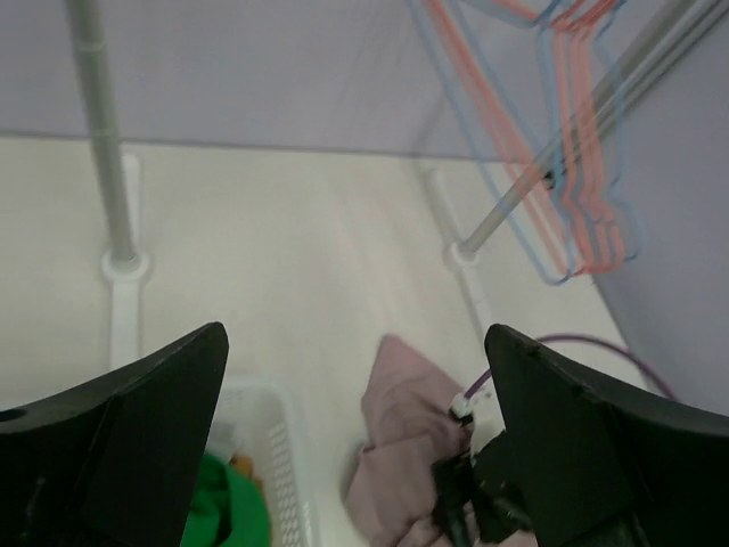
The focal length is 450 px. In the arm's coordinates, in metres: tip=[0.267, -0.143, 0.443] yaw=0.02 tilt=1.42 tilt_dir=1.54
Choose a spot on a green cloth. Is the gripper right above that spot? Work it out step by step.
Green cloth: pixel (229, 517)
Spot straight below the gripper: (247, 476)
Error right in the picture: about -0.016 m
Error up in the picture: about -0.042 m
Picture right, in the arm's axes = (cos(yaw), sin(yaw)) = (cos(0.02), sin(0.02)) = (1.000, 0.020)
Picture up, in the arm's axes = (-sin(yaw), cos(yaw)) = (-0.020, 1.000)
Move = error right * picture right + error up * picture up = -0.016 * (1.000, 0.020) + (-0.042) * (-0.020, 1.000) = (-0.015, -0.042) m
Goal = tip + move = (0.267, -0.143) + (-0.015, -0.042) = (0.252, -0.185) m
Distance to move = sqrt((-0.015)^2 + (-0.042)^2) = 0.045 m
Lined up (within 0.02 m)? 0.045 >= 0.02, so no
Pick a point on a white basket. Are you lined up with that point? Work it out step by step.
White basket: pixel (254, 403)
Spot straight below the gripper: (247, 476)
Error right in the picture: about -0.004 m
Error up in the picture: about 0.072 m
Picture right, in the arm's axes = (cos(yaw), sin(yaw)) = (cos(0.02), sin(0.02)) = (1.000, 0.020)
Picture up, in the arm's axes = (-sin(yaw), cos(yaw)) = (-0.020, 1.000)
Move = error right * picture right + error up * picture up = -0.004 * (1.000, 0.020) + 0.072 * (-0.020, 1.000) = (-0.005, 0.072) m
Goal = tip + move = (0.267, -0.143) + (-0.005, 0.072) = (0.262, -0.071) m
Distance to move = sqrt((-0.005)^2 + 0.072^2) = 0.072 m
Lined up (within 0.02 m)? 0.072 >= 0.02, so no
